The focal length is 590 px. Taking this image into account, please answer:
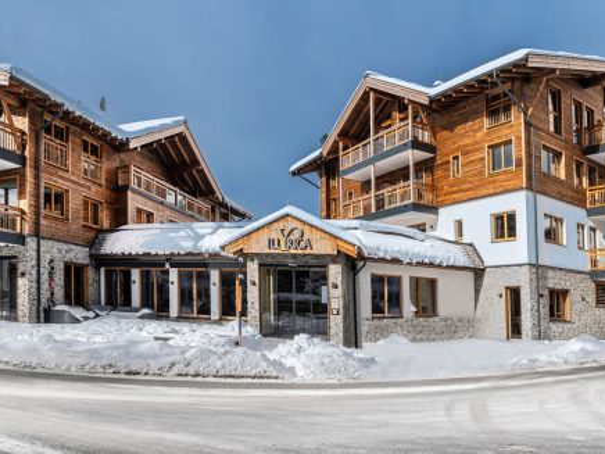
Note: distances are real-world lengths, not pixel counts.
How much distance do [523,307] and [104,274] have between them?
729 inches

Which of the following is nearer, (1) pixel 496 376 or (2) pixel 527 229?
(1) pixel 496 376

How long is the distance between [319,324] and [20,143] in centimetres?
1430

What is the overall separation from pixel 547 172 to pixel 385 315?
35.2 feet

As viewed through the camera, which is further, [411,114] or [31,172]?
[411,114]

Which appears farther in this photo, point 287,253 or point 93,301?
point 93,301

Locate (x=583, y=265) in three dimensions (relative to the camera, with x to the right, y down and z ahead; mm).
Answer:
(13059, 1815, 28477)

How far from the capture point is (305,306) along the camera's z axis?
20.1 m

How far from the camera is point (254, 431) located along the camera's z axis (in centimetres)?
765

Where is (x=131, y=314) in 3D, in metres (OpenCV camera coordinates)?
(-7.31, 3.73, 24.76)

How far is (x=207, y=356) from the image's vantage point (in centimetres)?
1365

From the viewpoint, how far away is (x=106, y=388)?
10788 millimetres

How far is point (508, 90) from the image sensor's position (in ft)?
83.4

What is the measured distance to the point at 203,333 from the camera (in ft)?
63.2

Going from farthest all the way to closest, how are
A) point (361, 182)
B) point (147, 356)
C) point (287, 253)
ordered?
point (361, 182) → point (287, 253) → point (147, 356)

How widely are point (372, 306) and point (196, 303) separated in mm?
7948

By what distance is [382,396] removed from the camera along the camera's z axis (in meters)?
11.0

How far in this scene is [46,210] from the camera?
24.5 m

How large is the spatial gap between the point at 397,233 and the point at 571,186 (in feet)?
32.2

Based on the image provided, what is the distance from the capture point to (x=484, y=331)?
26.0 m

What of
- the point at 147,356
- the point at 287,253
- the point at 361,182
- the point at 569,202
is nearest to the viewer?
the point at 147,356

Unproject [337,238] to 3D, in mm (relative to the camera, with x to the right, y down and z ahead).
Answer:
(1103, 353, 18802)

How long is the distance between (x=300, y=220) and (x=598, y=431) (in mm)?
12048
